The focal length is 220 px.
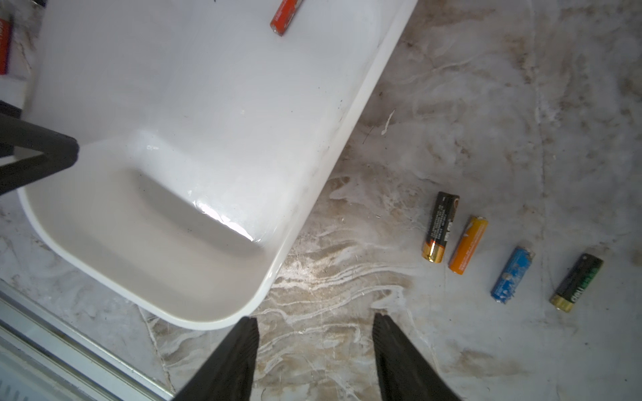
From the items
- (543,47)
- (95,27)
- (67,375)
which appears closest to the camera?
(543,47)

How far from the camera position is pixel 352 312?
19.4 centimetres

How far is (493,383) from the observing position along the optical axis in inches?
7.49

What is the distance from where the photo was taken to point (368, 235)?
0.183m

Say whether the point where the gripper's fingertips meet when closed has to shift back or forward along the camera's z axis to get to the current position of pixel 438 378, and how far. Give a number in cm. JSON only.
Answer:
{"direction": "back", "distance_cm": 3.4}

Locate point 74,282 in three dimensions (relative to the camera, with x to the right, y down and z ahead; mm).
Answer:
(-235, 76, 218)

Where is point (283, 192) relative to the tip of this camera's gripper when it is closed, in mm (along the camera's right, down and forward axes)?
(-27, -55, 87)

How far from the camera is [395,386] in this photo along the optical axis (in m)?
0.076

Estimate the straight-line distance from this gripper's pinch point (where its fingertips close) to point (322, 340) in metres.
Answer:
0.124

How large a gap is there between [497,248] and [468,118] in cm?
9.5

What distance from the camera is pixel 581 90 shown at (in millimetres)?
154

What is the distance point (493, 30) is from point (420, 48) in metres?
0.048

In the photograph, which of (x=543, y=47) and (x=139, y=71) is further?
(x=139, y=71)

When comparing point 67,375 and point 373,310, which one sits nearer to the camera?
point 373,310

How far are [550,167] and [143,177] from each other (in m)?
0.316

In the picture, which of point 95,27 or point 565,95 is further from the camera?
point 95,27

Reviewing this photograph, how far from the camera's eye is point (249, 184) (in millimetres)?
184

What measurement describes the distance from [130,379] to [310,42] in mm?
339

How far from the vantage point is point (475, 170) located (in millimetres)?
168

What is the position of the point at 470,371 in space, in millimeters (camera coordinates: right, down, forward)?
(131, 136, 191)

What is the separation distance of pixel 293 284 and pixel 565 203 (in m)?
0.216

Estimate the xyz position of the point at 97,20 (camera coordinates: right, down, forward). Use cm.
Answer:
(-17.4, -13.3, 17.8)

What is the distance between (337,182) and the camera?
0.179m

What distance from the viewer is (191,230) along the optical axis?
18.8cm

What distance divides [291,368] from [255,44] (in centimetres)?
25.7

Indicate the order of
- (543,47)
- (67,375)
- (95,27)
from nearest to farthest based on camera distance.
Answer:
(543,47) < (95,27) < (67,375)

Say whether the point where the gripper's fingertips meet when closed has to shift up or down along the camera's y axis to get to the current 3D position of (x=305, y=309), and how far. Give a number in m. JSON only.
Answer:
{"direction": "down", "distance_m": 0.039}
